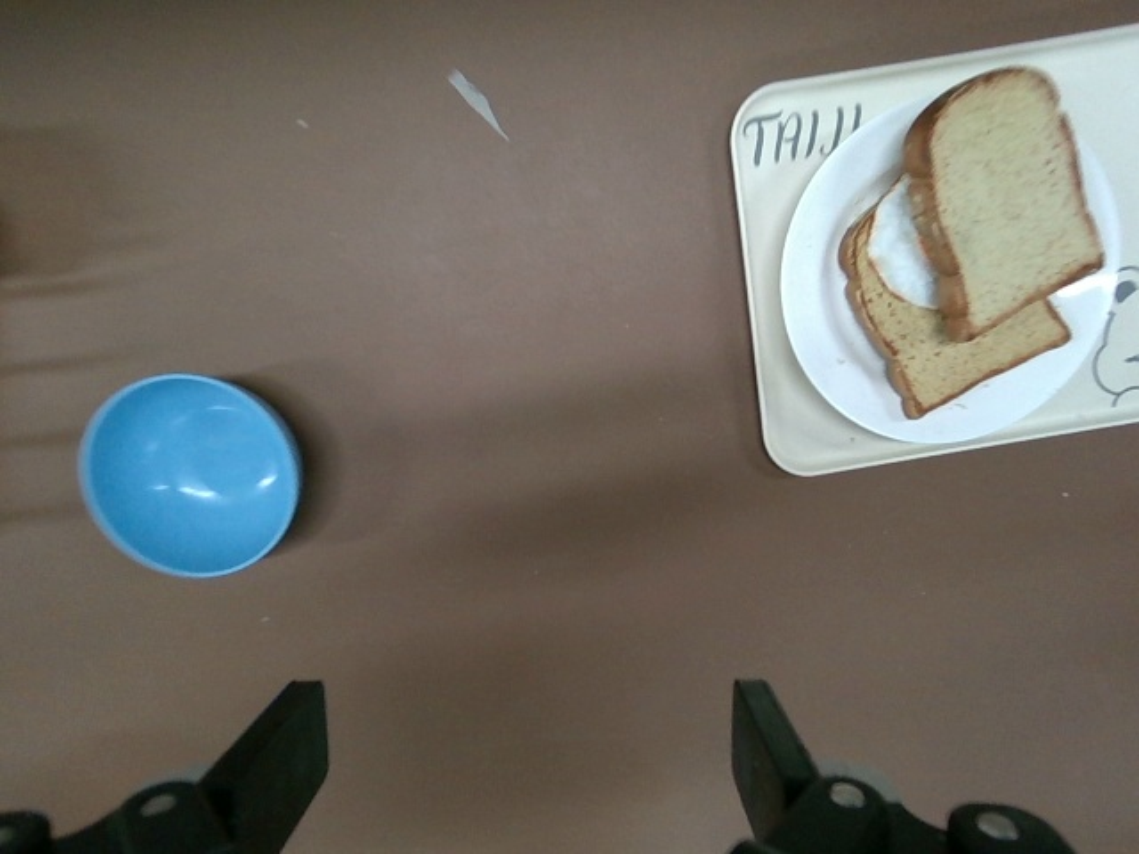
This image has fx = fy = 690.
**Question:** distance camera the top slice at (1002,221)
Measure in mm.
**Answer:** 416 mm

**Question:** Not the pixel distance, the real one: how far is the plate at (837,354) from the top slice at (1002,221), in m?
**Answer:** 0.127 m

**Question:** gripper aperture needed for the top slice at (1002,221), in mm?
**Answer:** 108 mm

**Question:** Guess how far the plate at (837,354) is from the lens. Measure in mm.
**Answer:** 490 mm

